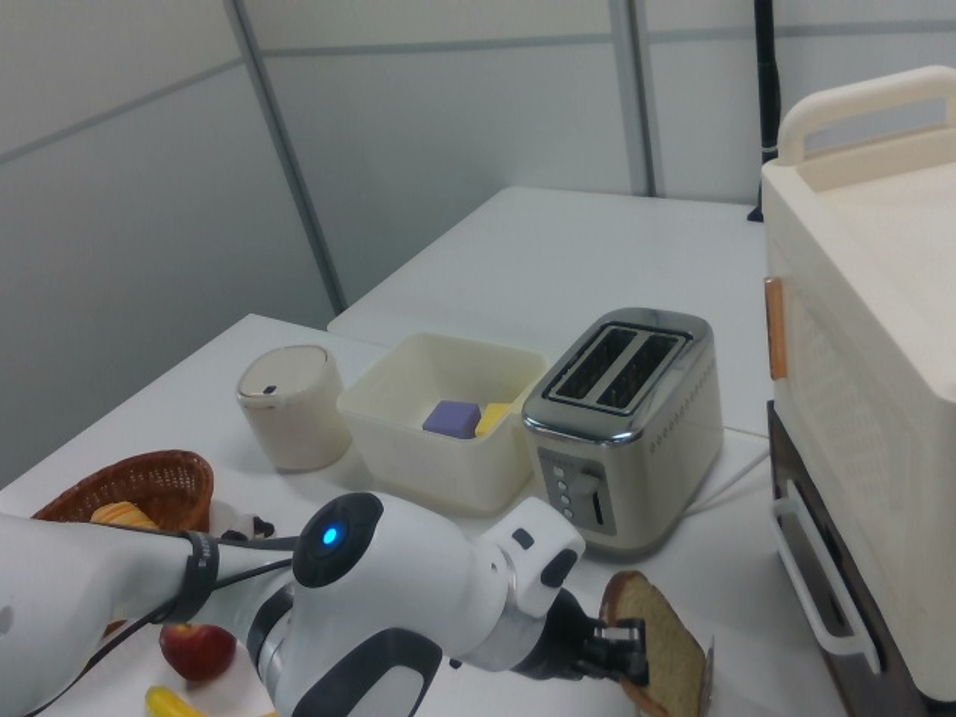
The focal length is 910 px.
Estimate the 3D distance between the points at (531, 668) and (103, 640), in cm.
31.9
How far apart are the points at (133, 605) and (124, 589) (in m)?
0.075
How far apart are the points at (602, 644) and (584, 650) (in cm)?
1.9
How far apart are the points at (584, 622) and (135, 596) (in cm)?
33.3
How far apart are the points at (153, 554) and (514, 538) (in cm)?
25.6
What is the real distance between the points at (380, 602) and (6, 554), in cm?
22.0
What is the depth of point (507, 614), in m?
0.639
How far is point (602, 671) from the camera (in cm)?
75.1
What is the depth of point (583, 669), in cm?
76.2
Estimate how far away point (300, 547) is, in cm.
60.6
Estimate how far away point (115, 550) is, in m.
0.543
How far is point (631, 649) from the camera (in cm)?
71.4
